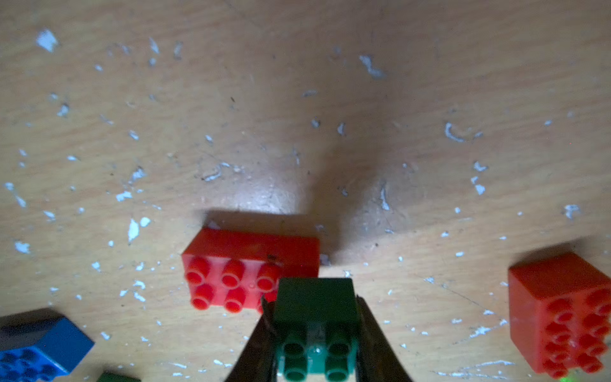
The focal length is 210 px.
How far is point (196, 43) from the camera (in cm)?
7.9
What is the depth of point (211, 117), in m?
0.090
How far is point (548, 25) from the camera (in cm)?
7.3
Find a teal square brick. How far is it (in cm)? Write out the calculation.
Pixel: (317, 317)
Endpoints: (277, 330), (358, 330)
Size in the image = 358 - 277 = 81 px
Physical size ≈ 2.8 cm
Distance = focal length · physical size / size in the image = 210 · 2.8 / 81 = 7.3 cm
